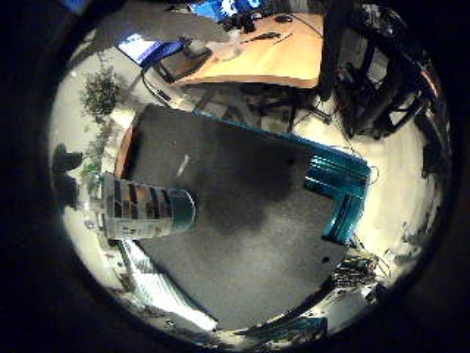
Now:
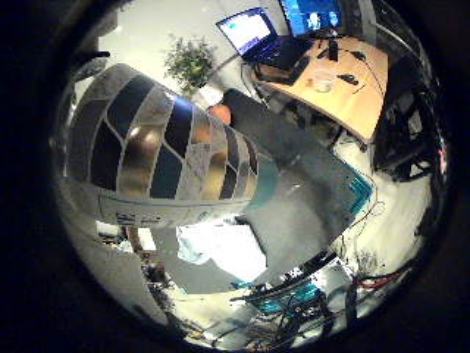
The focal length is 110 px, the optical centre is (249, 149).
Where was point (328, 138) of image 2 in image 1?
[283, 125]
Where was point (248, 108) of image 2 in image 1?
[152, 117]
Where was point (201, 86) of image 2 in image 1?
[110, 111]
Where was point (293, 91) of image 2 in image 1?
[197, 76]
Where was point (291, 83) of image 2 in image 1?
[197, 70]
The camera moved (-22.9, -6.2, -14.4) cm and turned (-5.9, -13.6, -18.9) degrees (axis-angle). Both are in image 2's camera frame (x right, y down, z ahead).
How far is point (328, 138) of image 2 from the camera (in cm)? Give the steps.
In image 1: (283, 125)
Lens distortion: too large to triangulate
Depth ≈ 102.1 cm
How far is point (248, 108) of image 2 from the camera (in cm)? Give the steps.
In image 1: (152, 117)
Lens distortion: too large to triangulate
Depth ≈ 52.9 cm
